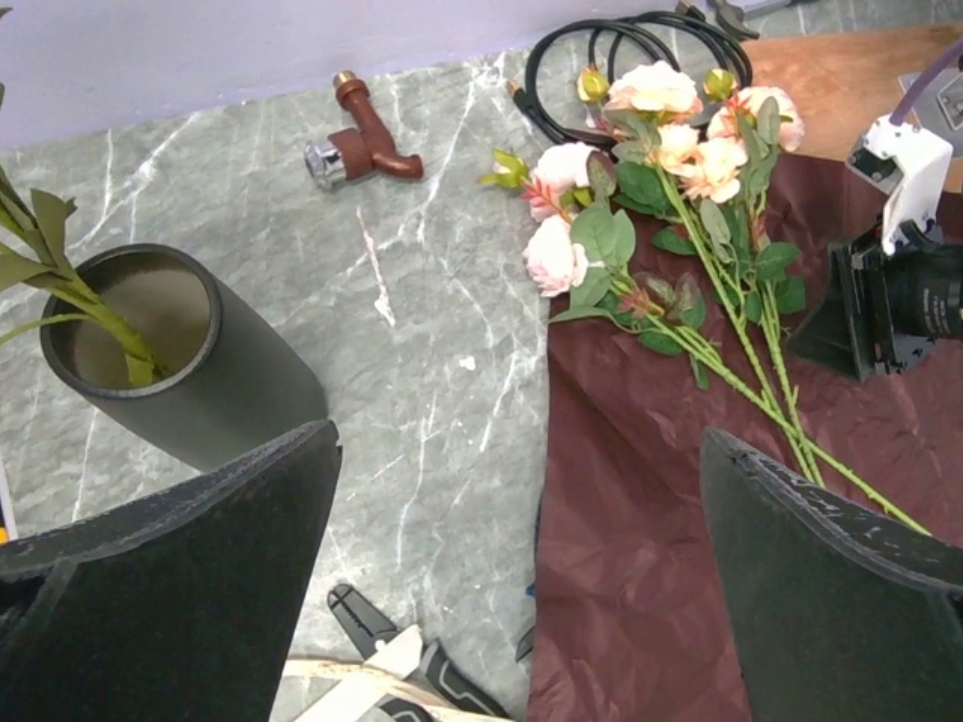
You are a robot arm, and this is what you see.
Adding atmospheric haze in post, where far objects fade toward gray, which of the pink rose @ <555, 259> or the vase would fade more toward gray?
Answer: the pink rose
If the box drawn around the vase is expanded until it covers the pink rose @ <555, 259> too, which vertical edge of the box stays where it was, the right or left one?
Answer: left
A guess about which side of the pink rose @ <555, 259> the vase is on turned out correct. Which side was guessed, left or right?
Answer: left
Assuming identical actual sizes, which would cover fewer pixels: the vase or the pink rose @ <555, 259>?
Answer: the pink rose
